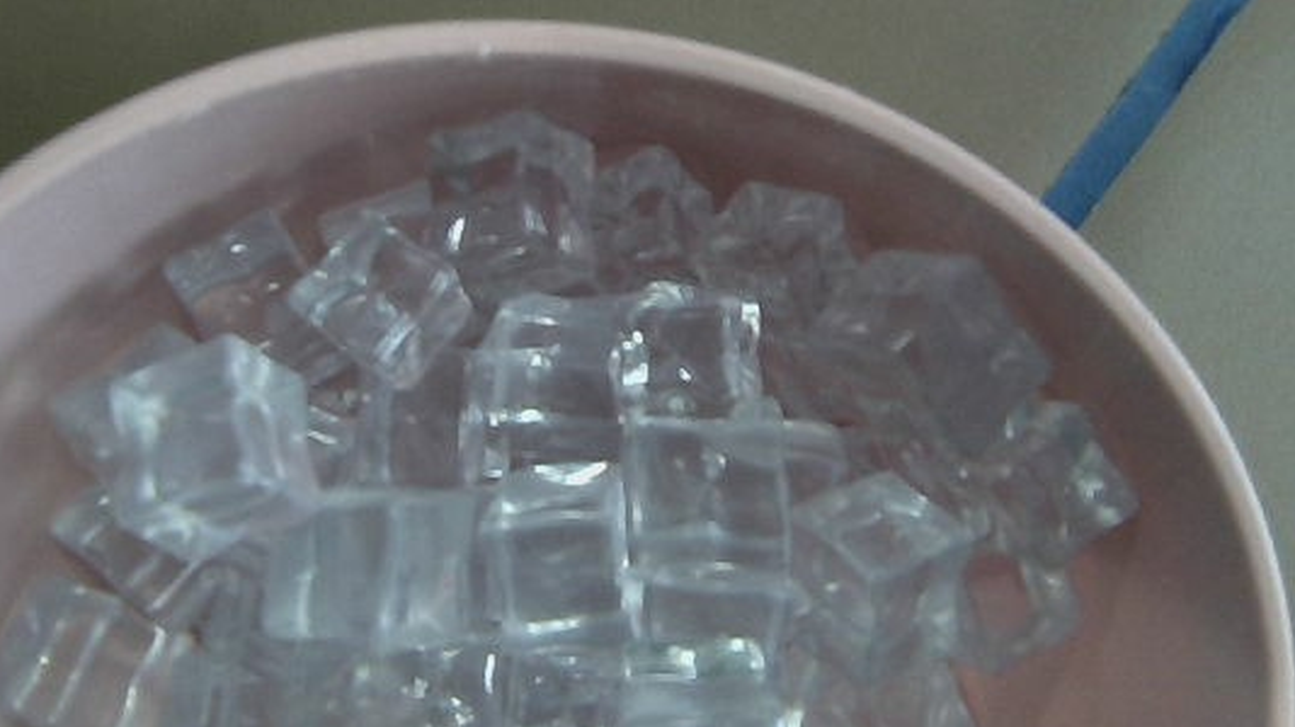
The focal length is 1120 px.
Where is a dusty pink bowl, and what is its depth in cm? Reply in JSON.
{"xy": [1167, 703], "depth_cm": 16.2}
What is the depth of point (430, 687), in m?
0.177
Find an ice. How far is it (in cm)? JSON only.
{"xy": [214, 471], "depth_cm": 15.8}
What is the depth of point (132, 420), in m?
0.162
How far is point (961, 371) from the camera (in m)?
0.164
